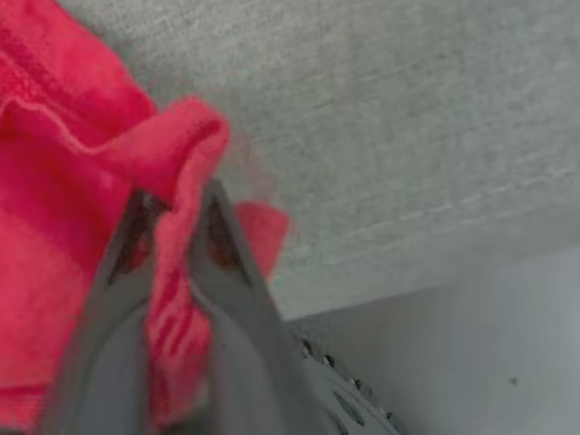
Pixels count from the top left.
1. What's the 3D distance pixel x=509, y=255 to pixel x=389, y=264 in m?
0.023
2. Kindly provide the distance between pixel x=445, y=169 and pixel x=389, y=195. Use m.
0.012
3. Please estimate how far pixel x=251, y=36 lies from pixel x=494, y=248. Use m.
0.064
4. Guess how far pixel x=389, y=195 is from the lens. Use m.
0.127
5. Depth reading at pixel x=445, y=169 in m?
0.125
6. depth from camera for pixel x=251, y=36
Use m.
0.114
